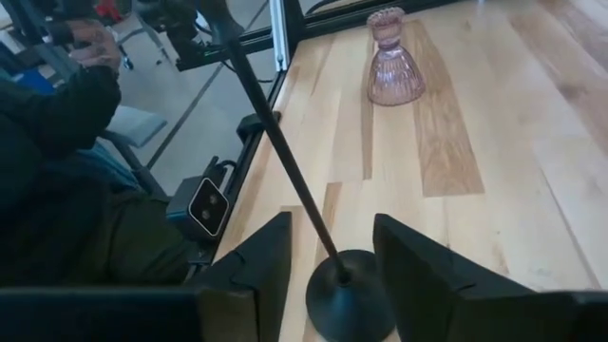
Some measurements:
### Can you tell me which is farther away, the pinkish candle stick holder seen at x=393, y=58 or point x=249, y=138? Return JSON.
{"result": "point x=249, y=138"}

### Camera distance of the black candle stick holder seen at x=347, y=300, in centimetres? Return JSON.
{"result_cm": 20.6}

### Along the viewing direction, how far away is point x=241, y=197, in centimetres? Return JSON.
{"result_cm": 32.9}

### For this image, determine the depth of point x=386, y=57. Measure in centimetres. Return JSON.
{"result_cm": 34.2}

